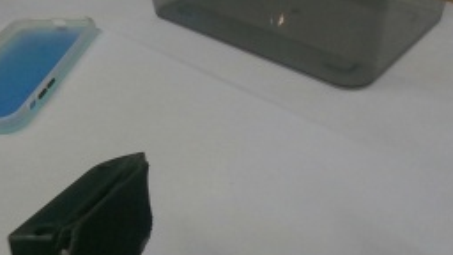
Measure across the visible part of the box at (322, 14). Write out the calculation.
True span ≈ 25.0 cm
Opposite edges: (158, 14), (441, 14)
Span in the image = 441 - 158 = 283 px
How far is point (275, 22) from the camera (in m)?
0.270
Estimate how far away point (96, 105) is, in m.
0.259
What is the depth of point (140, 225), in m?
0.085
